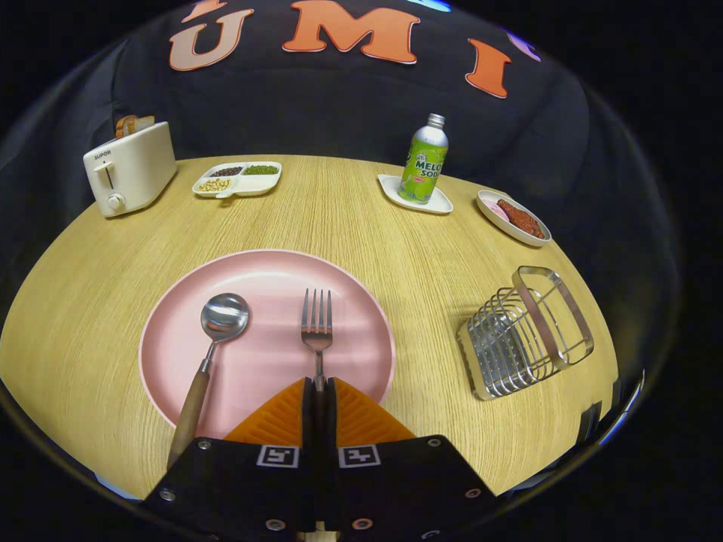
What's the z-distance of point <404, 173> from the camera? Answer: 399 millimeters
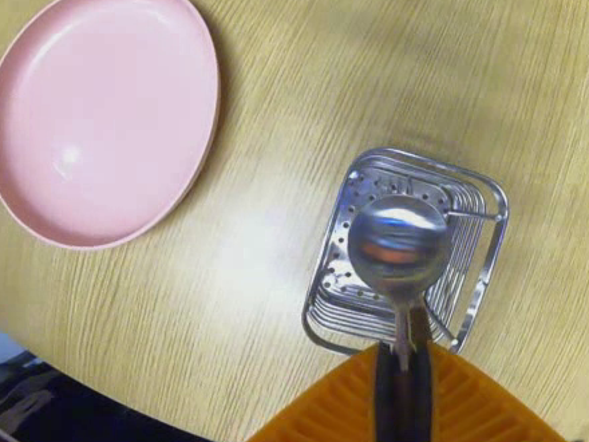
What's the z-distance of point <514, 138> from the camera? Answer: 262 millimeters
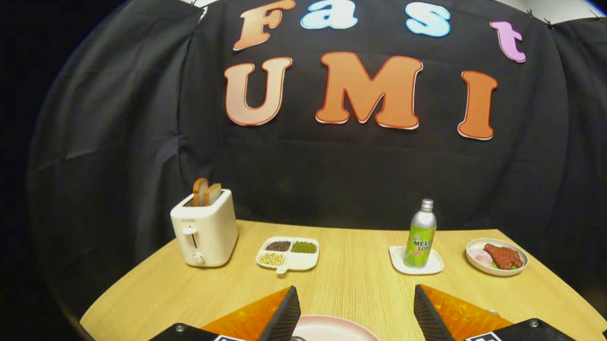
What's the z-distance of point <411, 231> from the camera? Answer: 452 millimeters
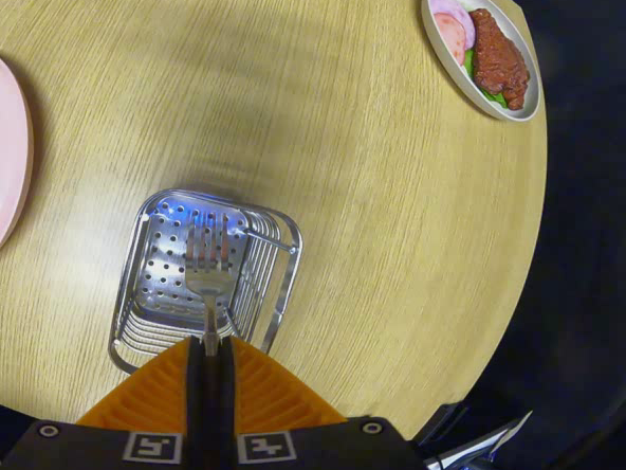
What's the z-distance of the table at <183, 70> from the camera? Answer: 214 millimeters
